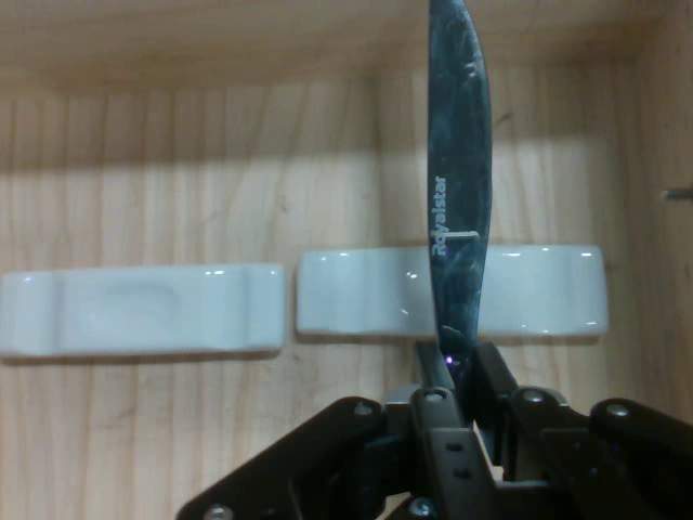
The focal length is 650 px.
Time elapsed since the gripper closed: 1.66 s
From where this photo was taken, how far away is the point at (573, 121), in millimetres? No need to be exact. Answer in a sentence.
The depth at the point at (573, 121) is 262 mm.

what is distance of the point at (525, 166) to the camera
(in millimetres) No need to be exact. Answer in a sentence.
Relative to the camera, the point at (525, 166) sits at a depth of 261 mm.

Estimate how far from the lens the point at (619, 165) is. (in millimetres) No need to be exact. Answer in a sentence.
The distance between the lens and the point at (619, 165) is 257 mm.

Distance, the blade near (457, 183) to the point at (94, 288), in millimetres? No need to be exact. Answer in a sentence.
Measured in 3D, the distance from the blade near (457, 183) to the point at (94, 288) is 154 mm.

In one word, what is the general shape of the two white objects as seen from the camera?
Rectangular

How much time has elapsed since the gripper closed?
The elapsed time since the gripper closed is 1.66 seconds.

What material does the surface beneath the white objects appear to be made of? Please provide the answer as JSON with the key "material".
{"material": "wood"}

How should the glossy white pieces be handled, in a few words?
Gently, without dropping them.

